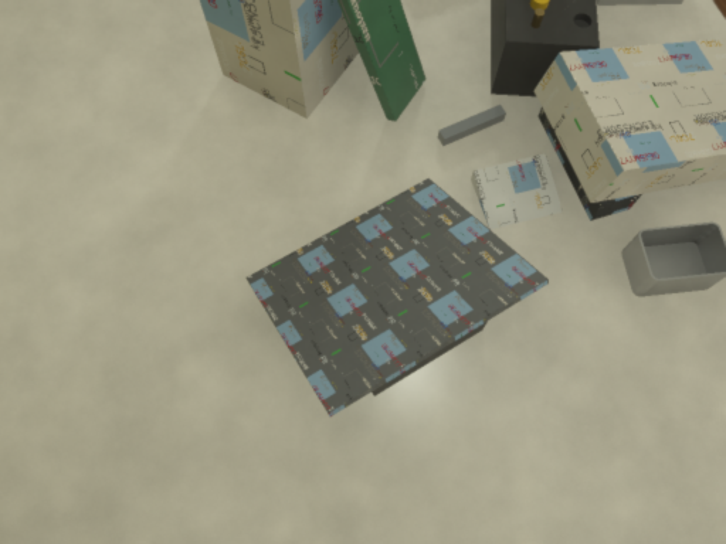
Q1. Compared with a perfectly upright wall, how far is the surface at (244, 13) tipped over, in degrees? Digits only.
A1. 0

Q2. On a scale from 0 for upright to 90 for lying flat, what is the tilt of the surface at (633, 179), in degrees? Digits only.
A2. 0

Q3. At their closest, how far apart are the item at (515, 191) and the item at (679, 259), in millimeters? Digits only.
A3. 57

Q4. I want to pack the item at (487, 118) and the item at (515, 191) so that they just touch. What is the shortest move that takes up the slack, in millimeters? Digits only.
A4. 39

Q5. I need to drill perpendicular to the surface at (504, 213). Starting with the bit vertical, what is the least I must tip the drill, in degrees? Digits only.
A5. 16

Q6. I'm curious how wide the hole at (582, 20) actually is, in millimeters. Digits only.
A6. 15

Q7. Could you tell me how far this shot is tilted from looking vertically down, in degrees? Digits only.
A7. 22

